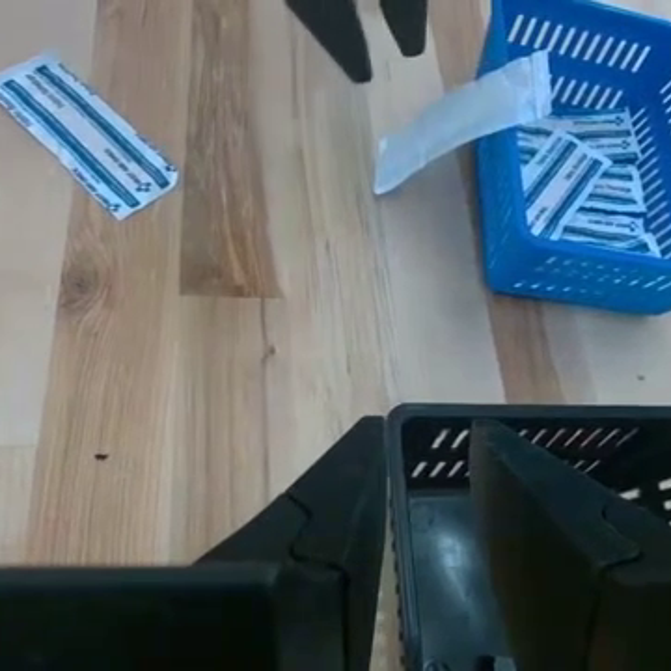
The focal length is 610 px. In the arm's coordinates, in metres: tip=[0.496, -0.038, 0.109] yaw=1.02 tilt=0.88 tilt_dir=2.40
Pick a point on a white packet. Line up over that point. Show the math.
White packet: at (506, 99)
Spot straight below the gripper: (323, 546)
Gap right in the picture ≈ 0.053 m
Gap up in the picture ≈ 0.160 m
Picture right, in the arm's axes = (cos(yaw), sin(yaw)) = (cos(1.02), sin(1.02)) = (0.523, 0.852)
Picture up, in the arm's axes = (-sin(yaw), cos(yaw)) = (-0.852, 0.523)
Move = gap right * picture right + gap up * picture up = 0.053 * (0.523, 0.852) + 0.160 * (-0.852, 0.523) = (-0.109, 0.129) m
Goal = tip + move = (0.496, -0.038) + (-0.109, 0.129) = (0.387, 0.091) m
Distance to move = sqrt((-0.109)^2 + 0.129^2) = 0.169 m
Lined up before the move (within 0.02 m)? 0.169 >= 0.02, so no
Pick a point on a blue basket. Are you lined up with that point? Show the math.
Blue basket: at (629, 62)
Spot straight below the gripper: (323, 546)
Gap right in the picture ≈ 0.142 m
Gap up in the picture ≈ 0.241 m
Picture right, in the arm's axes = (cos(yaw), sin(yaw)) = (cos(1.02), sin(1.02)) = (0.523, 0.852)
Picture up, in the arm's axes = (-sin(yaw), cos(yaw)) = (-0.852, 0.523)
Move = gap right * picture right + gap up * picture up = 0.142 * (0.523, 0.852) + 0.241 * (-0.852, 0.523) = (-0.131, 0.247) m
Goal = tip + move = (0.496, -0.038) + (-0.131, 0.247) = (0.365, 0.209) m
Distance to move = sqrt((-0.131)^2 + 0.247^2) = 0.280 m
Lined up (within 0.02 m)? 0.280 >= 0.02, so no
